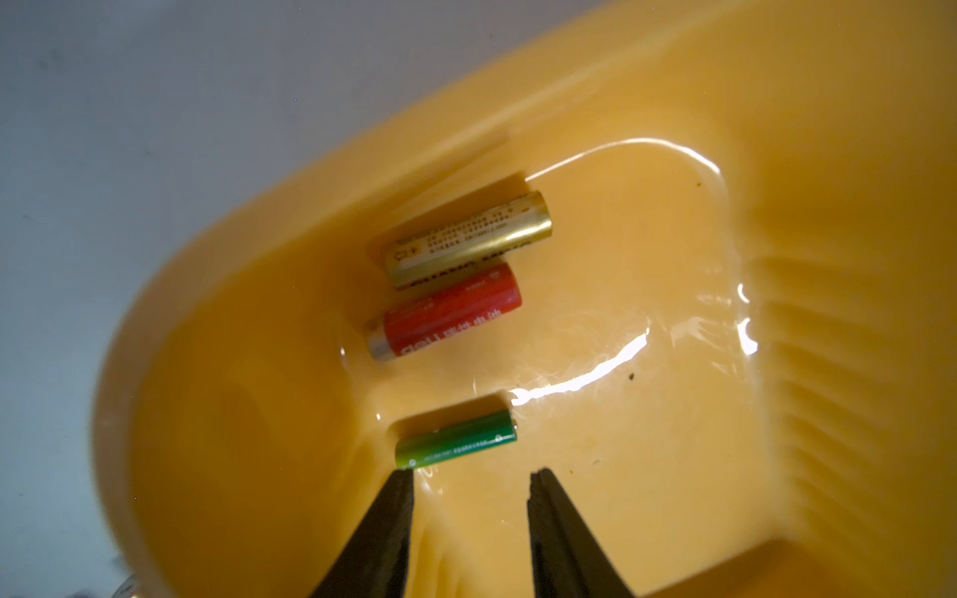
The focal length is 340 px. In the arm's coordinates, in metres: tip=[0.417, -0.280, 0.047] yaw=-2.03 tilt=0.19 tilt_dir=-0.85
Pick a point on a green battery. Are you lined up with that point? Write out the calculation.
Green battery: pixel (470, 437)
Spot straight below the gripper: (469, 416)
Gap right in the image: about 0.000 m
Gap up in the image: about -0.007 m
Image right, in the arm's axes = (cos(yaw), sin(yaw)) = (cos(-2.03), sin(-2.03)) = (-0.443, -0.896)
Image up, in the arm's axes = (-sin(yaw), cos(yaw)) = (0.896, -0.443)
Move = gap right * image right + gap up * image up = 0.000 * (-0.443, -0.896) + (-0.007) * (0.896, -0.443) = (-0.006, 0.003) m
New position = tip + move = (0.417, -0.280) + (-0.006, 0.003) = (0.411, -0.277) m
Length of the move = sqrt((-0.006)^2 + 0.003^2) = 0.007 m
Lined up (within 0.02 m)? 0.007 < 0.02, so yes
